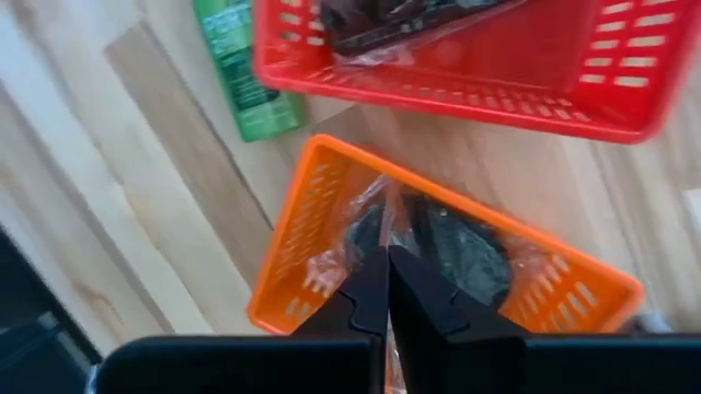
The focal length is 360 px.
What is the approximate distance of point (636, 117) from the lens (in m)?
0.12

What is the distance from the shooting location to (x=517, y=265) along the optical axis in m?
0.18

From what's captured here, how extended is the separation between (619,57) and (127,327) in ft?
1.18

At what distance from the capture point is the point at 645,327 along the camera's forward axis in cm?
19.2

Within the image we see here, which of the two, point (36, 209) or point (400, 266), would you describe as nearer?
point (400, 266)

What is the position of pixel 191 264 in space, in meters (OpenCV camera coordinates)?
(-0.116, 0.047, 0.248)

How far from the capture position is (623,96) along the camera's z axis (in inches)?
5.18

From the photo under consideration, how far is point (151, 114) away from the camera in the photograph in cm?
21.9

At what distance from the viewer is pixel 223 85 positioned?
0.579ft

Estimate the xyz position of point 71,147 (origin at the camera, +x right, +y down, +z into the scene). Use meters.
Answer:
(-0.196, -0.035, 0.241)

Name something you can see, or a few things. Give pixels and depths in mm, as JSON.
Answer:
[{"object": "orange basket", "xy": [296, 219], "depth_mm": 165}]

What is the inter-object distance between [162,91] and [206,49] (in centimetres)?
4.0

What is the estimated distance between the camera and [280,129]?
0.18 meters

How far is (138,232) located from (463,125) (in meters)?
0.23

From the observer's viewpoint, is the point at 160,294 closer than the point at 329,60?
No

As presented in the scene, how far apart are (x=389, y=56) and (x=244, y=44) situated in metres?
0.07

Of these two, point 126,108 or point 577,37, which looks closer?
point 577,37

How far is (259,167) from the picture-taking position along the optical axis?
0.21 meters
